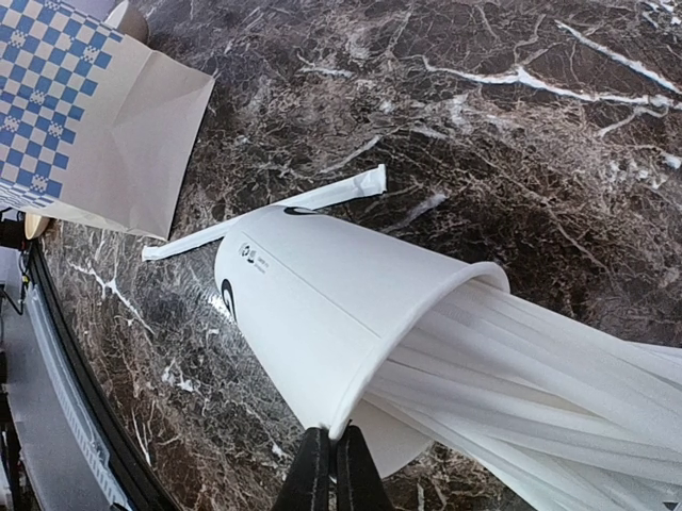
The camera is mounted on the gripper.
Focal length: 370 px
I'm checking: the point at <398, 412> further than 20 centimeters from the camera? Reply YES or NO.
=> NO
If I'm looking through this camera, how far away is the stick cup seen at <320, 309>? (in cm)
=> About 10.3 centimeters
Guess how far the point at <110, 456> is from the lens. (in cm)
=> About 31.1 centimeters
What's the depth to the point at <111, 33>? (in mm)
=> About 204 millimeters
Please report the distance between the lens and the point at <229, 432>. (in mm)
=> About 224 millimeters
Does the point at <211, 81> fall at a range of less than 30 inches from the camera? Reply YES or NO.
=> YES
